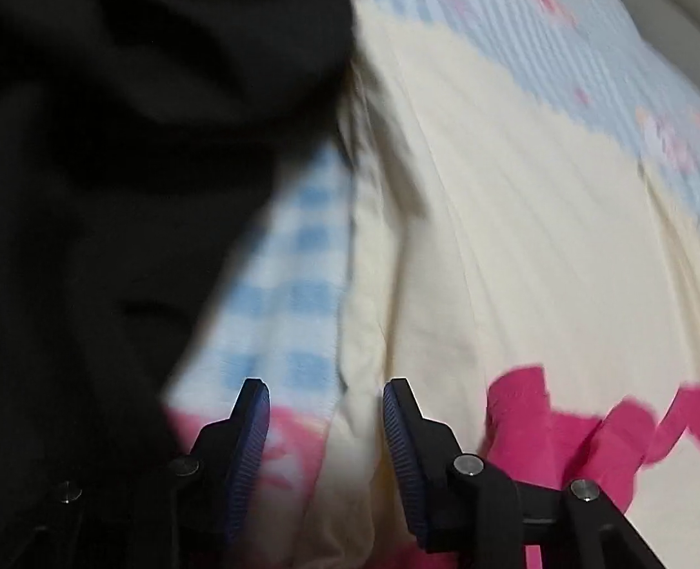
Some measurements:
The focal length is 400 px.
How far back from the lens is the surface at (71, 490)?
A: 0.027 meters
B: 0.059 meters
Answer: B
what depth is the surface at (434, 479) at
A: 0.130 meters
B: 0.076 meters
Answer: B
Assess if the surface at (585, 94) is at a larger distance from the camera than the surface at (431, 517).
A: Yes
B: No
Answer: A
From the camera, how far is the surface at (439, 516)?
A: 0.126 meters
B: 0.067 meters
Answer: B
